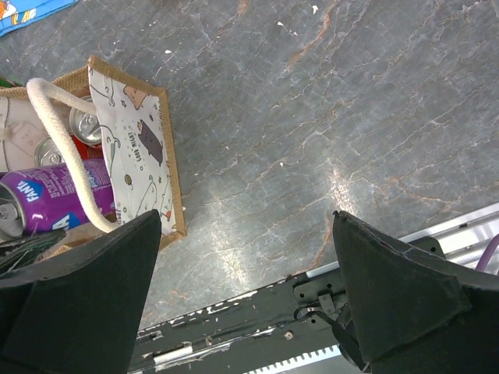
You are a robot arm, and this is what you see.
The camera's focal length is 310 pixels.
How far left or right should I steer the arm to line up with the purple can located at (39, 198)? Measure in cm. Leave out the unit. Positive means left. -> 17.4
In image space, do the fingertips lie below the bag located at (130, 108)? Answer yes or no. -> yes
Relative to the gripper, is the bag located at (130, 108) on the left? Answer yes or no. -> yes
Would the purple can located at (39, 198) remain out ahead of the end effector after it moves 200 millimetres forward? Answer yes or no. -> no
